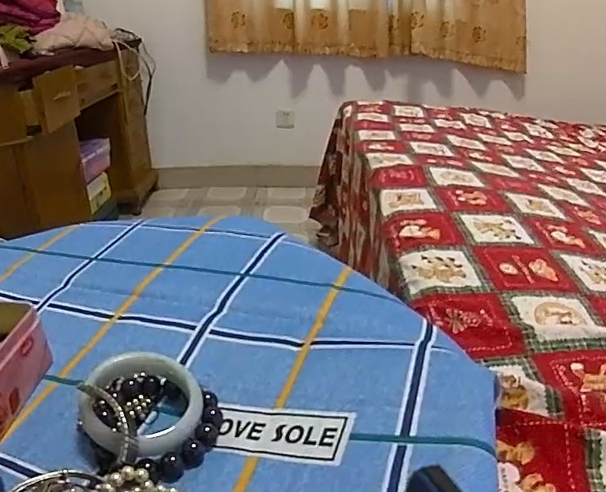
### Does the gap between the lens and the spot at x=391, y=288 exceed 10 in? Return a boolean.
true

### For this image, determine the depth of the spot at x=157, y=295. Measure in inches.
15.1 in

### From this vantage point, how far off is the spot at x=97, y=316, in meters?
0.361 m

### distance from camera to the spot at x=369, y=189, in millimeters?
805 mm

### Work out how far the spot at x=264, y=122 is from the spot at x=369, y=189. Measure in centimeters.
158.6 cm

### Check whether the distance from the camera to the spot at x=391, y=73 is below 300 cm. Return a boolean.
true

